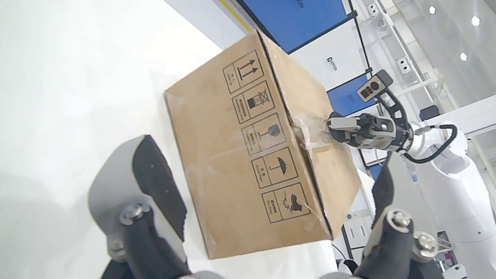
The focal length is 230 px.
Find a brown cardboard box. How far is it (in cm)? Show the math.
Pixel: (245, 116)
Opposite edges: (235, 44), (291, 244)
Span in pixels = √((291 − 235)² + (244 − 44)²) = 208 px
Actual span ≈ 23.1 cm
Distance = focal length × actual span / span in pixels = 230 × 23.1 / 208 = 25.5 cm
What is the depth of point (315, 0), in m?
2.528
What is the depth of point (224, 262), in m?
0.303
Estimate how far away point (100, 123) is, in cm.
22.9
